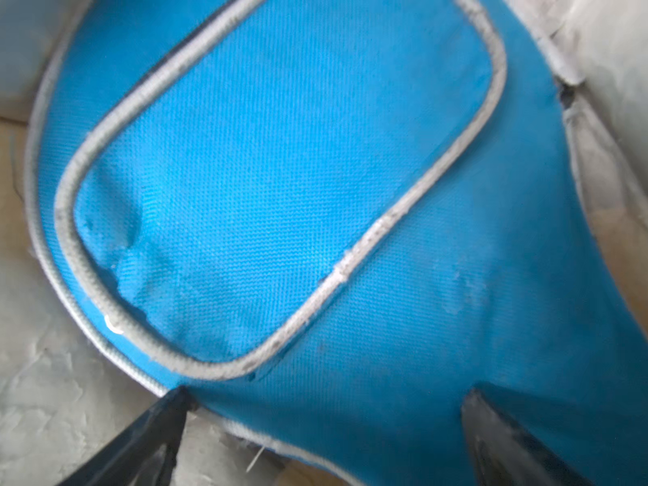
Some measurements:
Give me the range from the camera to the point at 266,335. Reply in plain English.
In camera coordinates, the point at 266,335 has a depth of 87mm.
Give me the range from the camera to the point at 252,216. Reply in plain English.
In camera coordinates, the point at 252,216 has a depth of 83mm.
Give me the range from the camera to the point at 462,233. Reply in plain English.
In camera coordinates, the point at 462,233 has a depth of 93mm.
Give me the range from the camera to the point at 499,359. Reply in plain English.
In camera coordinates, the point at 499,359 has a depth of 96mm.
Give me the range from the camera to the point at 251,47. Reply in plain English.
In camera coordinates, the point at 251,47 has a depth of 80mm.
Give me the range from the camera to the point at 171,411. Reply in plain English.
In camera coordinates, the point at 171,411 has a depth of 84mm.
